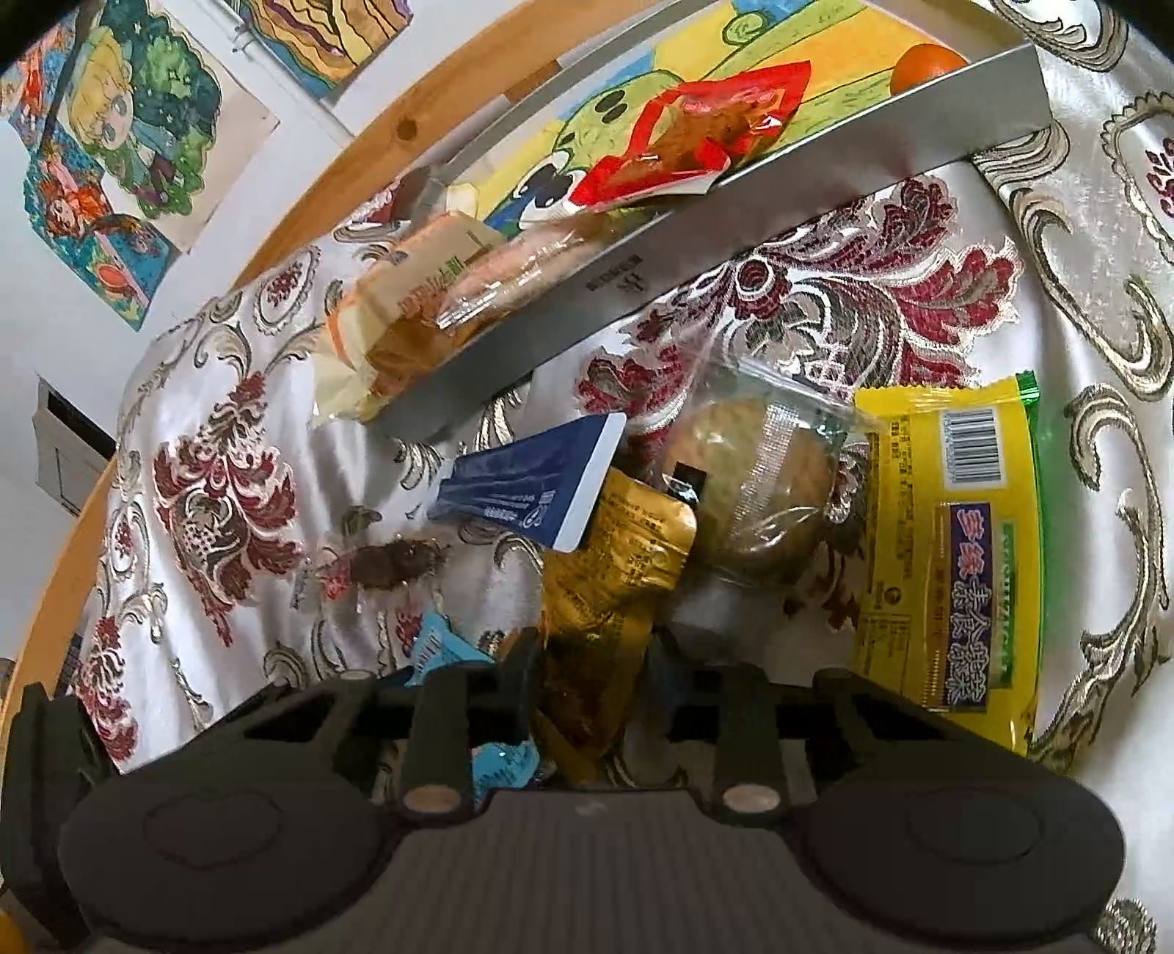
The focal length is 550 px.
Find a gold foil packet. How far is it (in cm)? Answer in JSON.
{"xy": [605, 591], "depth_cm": 13.4}
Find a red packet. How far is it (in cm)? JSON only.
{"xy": [723, 120], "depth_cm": 18.7}
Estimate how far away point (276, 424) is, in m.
0.302
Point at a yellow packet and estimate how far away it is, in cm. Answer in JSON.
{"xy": [947, 634], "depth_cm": 10.9}
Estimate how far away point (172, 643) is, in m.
0.307
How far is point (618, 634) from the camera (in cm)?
13.1
